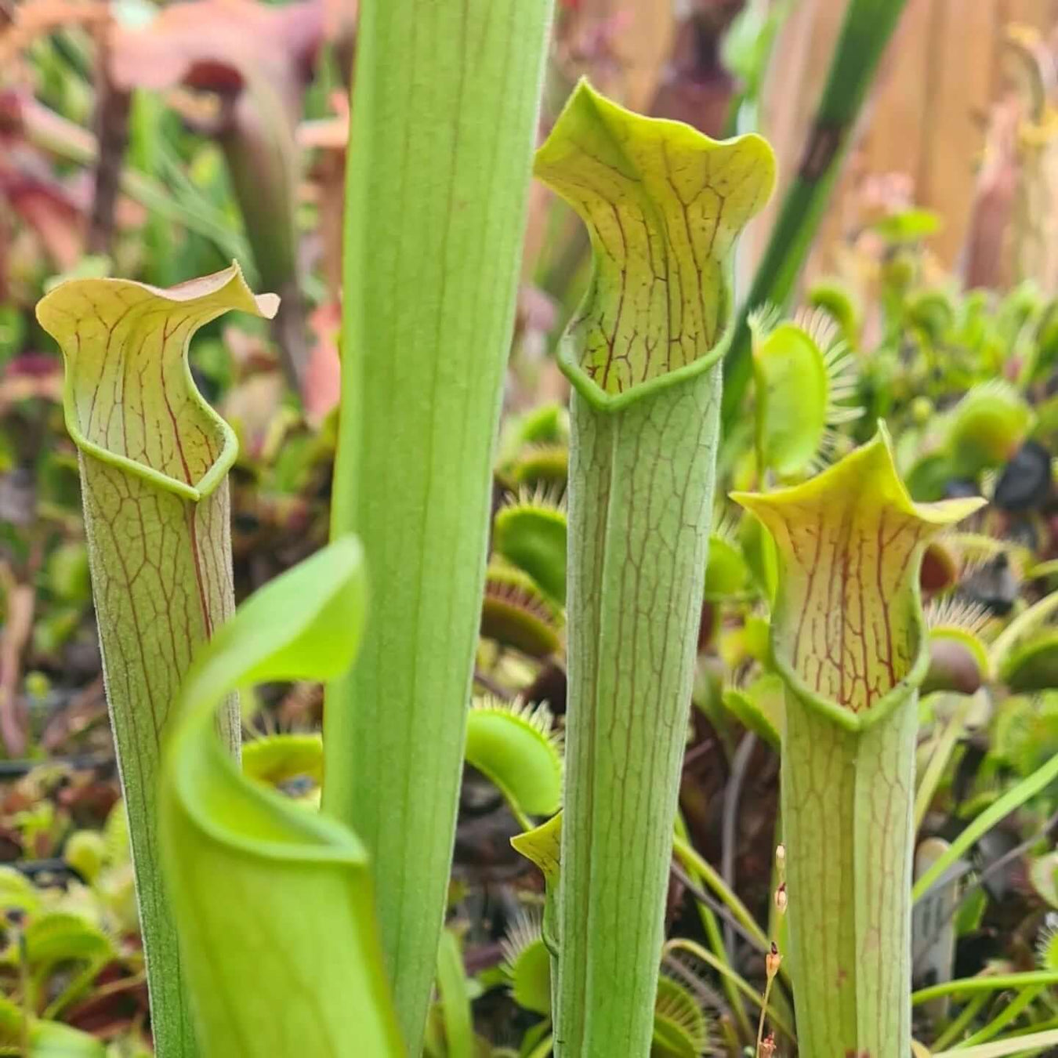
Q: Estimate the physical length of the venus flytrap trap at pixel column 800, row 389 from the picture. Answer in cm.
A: About 2.9 cm
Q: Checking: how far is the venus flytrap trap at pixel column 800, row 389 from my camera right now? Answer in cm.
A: About 27.8 cm
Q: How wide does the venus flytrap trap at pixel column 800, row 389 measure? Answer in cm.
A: About 1.7 cm
